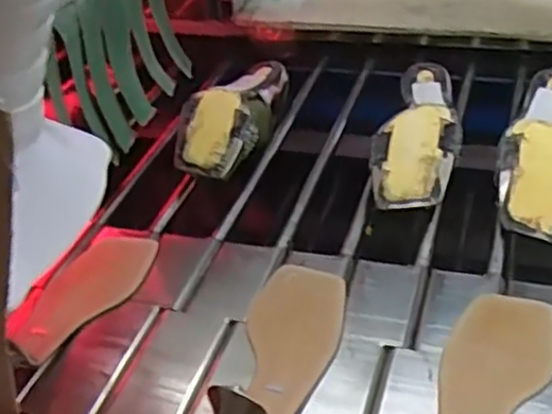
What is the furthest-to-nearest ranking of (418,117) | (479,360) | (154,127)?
1. (154,127)
2. (418,117)
3. (479,360)

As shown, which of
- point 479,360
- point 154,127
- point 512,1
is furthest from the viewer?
point 512,1

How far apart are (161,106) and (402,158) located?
0.30 metres

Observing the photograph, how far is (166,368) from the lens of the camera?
1.888ft

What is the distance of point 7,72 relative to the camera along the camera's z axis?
41.5 centimetres

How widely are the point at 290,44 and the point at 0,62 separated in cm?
58.9

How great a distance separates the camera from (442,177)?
0.69 meters

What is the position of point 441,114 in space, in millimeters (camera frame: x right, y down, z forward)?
(160, -90, 723)

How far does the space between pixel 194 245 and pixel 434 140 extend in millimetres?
248

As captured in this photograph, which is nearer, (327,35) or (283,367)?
(283,367)

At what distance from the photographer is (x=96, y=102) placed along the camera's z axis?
701 mm

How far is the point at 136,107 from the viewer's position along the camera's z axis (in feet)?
2.51

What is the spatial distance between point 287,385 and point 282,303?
3.57 inches

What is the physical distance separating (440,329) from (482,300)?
41 millimetres

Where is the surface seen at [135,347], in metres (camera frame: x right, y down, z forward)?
(-0.113, 0.113, 0.596)

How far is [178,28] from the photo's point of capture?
1018mm

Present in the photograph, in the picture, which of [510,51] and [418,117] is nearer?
[418,117]

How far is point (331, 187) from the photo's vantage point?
1.06 m

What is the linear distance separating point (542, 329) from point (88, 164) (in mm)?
362

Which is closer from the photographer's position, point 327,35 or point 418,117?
point 418,117

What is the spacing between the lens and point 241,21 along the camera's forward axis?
3.317 ft

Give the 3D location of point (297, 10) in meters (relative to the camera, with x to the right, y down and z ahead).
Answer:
(0.029, -0.267, 1.006)

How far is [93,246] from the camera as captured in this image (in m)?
0.71
